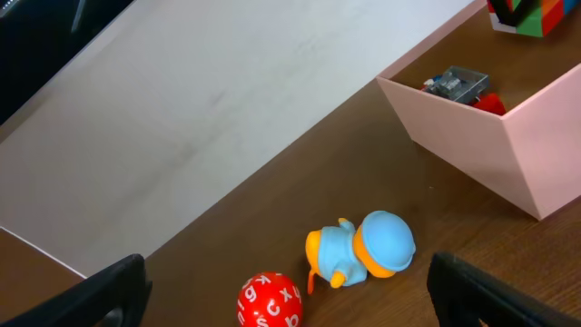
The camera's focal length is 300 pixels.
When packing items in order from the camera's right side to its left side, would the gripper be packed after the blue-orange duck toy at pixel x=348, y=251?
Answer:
Yes
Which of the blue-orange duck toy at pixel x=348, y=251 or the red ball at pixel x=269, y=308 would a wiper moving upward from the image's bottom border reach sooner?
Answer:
The red ball
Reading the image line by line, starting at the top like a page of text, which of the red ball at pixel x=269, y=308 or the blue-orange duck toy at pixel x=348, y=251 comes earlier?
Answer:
The blue-orange duck toy
